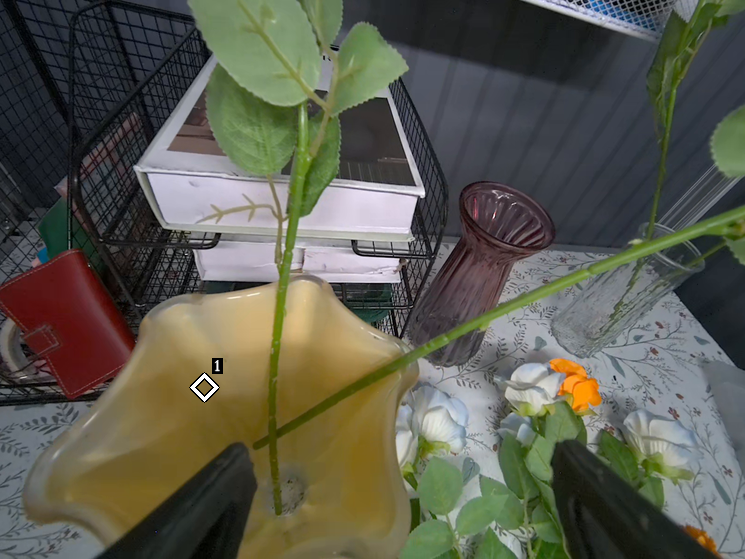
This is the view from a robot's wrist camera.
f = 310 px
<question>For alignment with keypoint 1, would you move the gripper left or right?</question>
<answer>left</answer>
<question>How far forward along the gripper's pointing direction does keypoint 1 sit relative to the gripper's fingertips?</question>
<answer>about 7.1 cm</answer>
